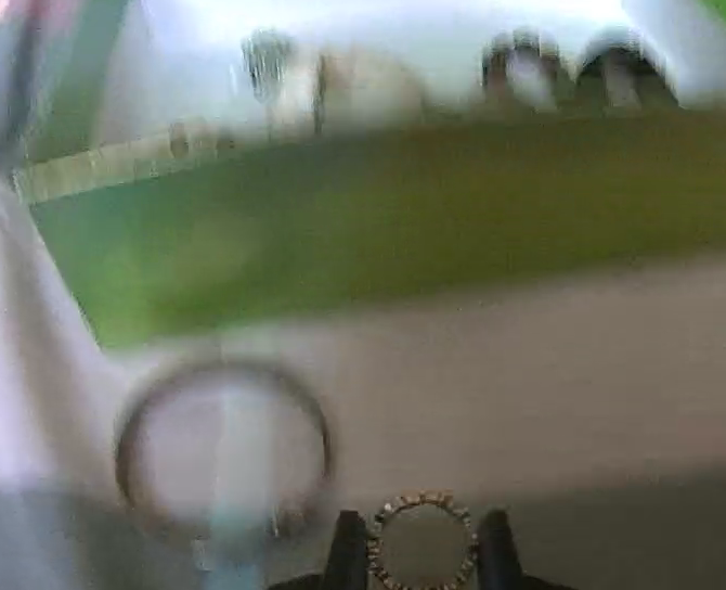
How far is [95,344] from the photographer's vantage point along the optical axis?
0.204 metres

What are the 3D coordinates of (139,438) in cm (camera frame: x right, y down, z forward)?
(-6.5, 4.0, 18.3)

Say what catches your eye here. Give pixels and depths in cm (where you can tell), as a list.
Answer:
- green box (441, 214): 17.9 cm
- small studded ring (420, 546)
- large silver bangle (224, 449)

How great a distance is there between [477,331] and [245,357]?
0.071m

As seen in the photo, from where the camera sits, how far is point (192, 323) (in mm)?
195

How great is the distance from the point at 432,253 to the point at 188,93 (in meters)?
0.165

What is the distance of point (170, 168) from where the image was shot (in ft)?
0.495

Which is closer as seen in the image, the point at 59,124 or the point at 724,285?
the point at 59,124

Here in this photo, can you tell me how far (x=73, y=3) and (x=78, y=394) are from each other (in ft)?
1.019

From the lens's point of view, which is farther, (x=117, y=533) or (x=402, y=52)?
(x=402, y=52)

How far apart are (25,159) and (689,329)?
0.659ft

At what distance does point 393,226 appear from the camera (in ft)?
0.590

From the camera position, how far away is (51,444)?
179 millimetres

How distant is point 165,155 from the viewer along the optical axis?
14.9cm

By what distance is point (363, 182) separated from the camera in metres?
0.166

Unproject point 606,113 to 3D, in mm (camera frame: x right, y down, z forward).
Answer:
(61, -48, 160)

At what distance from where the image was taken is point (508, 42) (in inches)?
11.85
